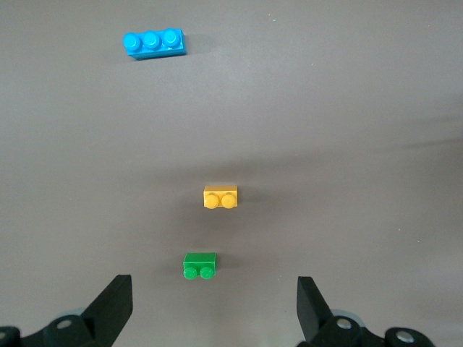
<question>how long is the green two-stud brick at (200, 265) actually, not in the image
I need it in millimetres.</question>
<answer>65</answer>
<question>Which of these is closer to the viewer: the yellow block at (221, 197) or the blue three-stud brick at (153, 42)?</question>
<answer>blue three-stud brick</answer>
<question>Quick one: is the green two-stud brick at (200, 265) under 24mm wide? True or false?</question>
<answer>false</answer>
